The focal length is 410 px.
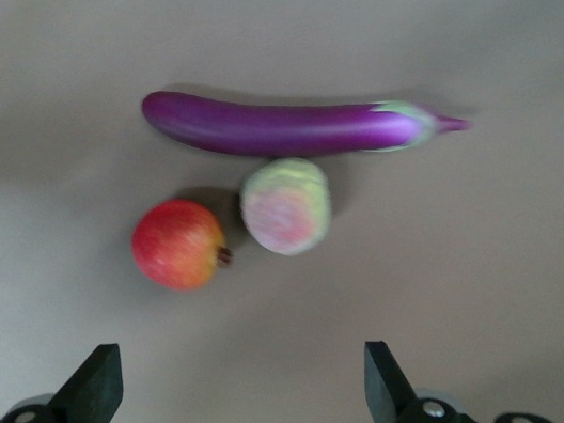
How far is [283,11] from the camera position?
12.10 inches

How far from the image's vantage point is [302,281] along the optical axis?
0.412m

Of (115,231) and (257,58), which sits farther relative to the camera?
(115,231)

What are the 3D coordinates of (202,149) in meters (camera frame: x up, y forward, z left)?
(0.050, 0.328, 0.064)

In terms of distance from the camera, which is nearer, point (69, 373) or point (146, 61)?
point (146, 61)

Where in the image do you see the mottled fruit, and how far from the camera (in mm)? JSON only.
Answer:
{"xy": [286, 206], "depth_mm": 311}

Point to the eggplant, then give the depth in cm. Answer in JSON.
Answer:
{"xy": [288, 127], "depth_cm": 31.2}

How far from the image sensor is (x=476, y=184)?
35.5cm

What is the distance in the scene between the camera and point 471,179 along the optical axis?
0.354 metres

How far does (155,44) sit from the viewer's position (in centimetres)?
32.4

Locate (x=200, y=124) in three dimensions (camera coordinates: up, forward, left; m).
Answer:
(0.066, 0.310, 0.062)

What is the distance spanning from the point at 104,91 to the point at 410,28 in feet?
0.827

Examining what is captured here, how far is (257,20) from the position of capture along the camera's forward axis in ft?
1.022

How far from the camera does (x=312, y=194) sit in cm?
31.5

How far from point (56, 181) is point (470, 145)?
37.1cm

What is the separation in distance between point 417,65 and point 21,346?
1.663ft

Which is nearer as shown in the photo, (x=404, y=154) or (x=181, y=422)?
(x=404, y=154)

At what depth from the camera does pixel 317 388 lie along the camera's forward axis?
0.472 metres

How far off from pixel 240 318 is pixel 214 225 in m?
0.133

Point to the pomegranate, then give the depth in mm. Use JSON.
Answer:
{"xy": [178, 246], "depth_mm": 334}
